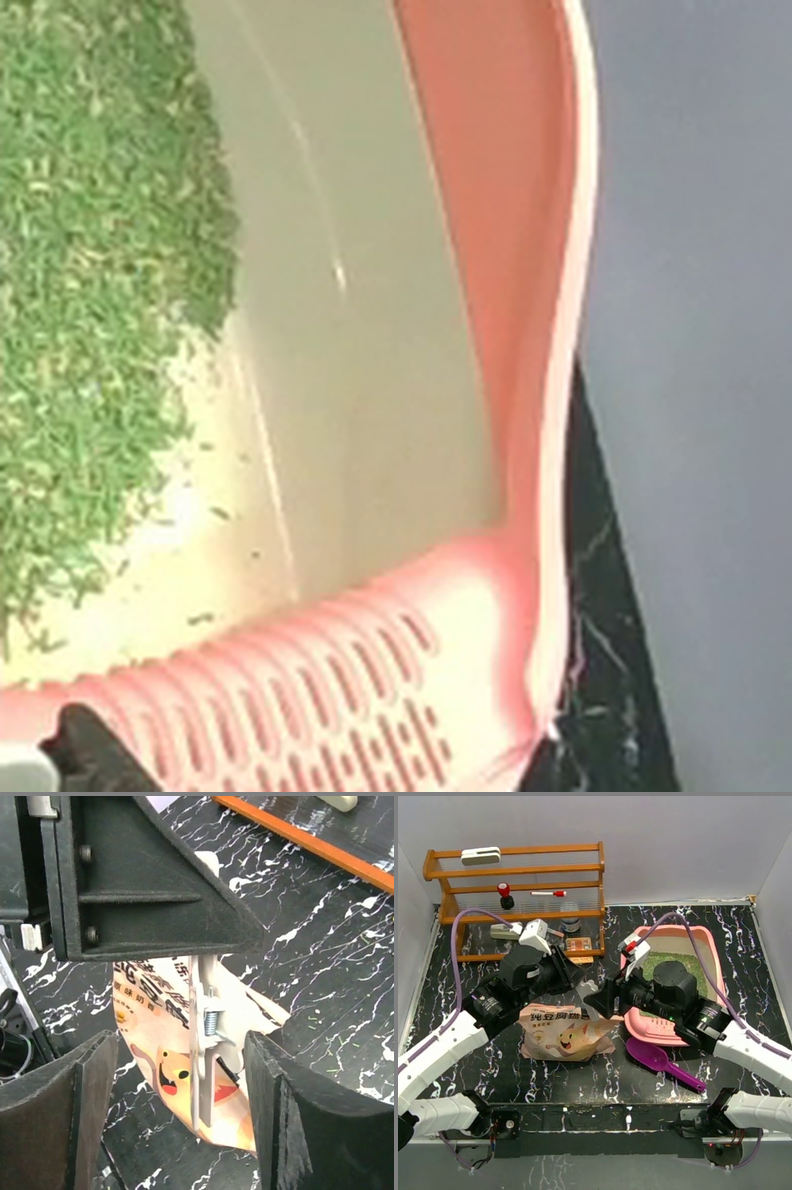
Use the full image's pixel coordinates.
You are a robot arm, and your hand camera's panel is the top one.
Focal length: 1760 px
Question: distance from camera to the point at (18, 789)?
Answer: 11.6 cm

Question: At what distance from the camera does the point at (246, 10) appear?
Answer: 58.4 cm

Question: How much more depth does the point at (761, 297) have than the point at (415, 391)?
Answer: 19.7 cm

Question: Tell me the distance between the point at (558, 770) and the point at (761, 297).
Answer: 20.6 cm

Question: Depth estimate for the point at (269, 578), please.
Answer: 57.0 cm

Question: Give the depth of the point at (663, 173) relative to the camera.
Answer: 77.5 cm

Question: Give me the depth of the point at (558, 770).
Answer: 69.7 cm

